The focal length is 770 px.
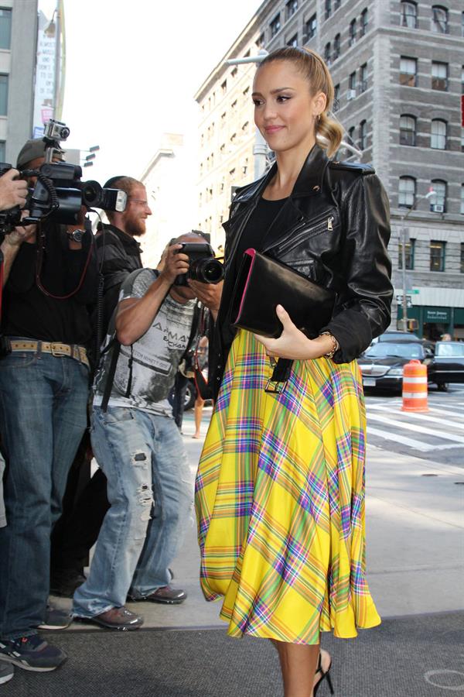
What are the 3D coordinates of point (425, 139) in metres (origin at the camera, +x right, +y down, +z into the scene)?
(10.38, -11.21, 41.41)

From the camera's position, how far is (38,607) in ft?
10.4

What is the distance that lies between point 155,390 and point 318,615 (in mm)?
1794

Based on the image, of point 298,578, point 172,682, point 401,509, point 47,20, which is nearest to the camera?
point 298,578

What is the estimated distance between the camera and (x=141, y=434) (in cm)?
355

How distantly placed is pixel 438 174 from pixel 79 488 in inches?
1603

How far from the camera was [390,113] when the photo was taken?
40.4 m

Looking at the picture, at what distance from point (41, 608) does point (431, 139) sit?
4190 cm

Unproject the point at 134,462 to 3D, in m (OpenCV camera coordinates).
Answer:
(-0.44, 0.51, 3.47)

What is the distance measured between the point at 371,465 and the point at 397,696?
6292mm

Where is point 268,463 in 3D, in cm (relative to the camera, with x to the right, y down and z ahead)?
(10, 31, 210)

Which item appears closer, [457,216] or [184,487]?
[184,487]

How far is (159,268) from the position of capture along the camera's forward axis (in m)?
3.48

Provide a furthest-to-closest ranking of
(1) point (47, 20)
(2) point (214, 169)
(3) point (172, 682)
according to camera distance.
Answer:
1. (2) point (214, 169)
2. (1) point (47, 20)
3. (3) point (172, 682)

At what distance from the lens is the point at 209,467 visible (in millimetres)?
2340

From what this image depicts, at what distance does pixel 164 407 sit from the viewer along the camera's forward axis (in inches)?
147

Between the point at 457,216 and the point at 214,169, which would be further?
the point at 214,169

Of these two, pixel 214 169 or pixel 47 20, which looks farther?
pixel 214 169

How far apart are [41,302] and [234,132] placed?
59286 mm

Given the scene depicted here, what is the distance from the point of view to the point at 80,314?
349 centimetres

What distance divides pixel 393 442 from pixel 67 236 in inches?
353

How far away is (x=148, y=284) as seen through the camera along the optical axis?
3.62 metres

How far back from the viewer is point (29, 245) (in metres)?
3.29
